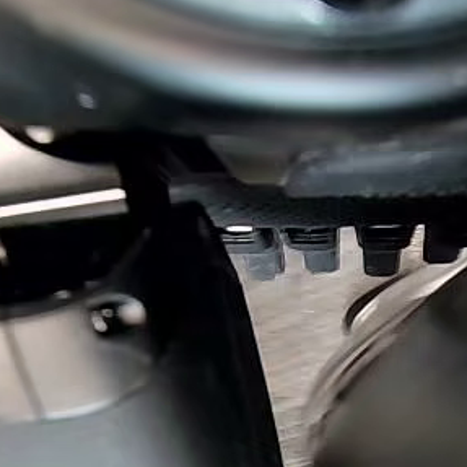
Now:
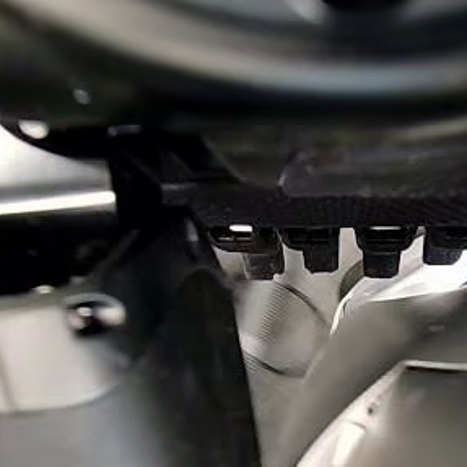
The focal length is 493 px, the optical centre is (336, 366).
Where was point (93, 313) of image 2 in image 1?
moved
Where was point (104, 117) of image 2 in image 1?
on the gripper
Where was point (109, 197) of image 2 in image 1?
moved
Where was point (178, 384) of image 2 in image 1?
on the gripper
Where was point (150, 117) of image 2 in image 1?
on the gripper
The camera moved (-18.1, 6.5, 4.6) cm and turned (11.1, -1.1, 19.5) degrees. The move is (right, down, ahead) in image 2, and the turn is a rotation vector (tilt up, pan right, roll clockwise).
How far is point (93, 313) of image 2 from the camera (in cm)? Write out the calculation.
Match in image 1: it moved, so can't triangulate
Estimated depth ≈ 4.4 cm
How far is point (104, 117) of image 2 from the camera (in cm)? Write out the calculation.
Match in image 1: it moves with the camera, so can't triangulate
Estimated depth ≈ 4.6 cm
